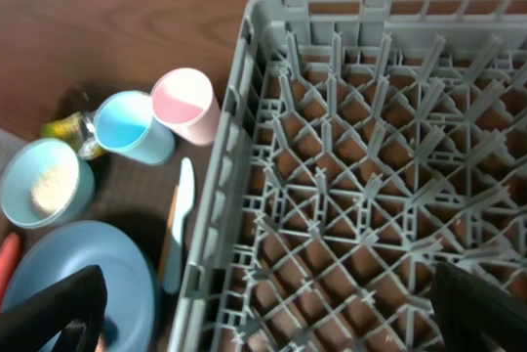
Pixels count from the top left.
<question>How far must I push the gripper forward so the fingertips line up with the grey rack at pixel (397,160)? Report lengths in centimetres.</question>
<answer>28.3 centimetres</answer>
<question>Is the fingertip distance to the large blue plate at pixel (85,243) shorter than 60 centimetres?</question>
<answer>Yes</answer>
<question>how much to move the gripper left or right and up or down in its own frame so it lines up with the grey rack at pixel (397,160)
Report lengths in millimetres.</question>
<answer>Right: 152 millimetres, down: 73 millimetres</answer>
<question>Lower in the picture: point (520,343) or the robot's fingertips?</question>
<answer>Point (520,343)</answer>
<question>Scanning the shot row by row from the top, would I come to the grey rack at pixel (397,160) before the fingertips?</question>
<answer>Yes</answer>
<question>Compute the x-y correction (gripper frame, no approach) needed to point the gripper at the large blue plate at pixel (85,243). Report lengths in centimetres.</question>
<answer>Left: 23.8 centimetres, down: 17.7 centimetres</answer>
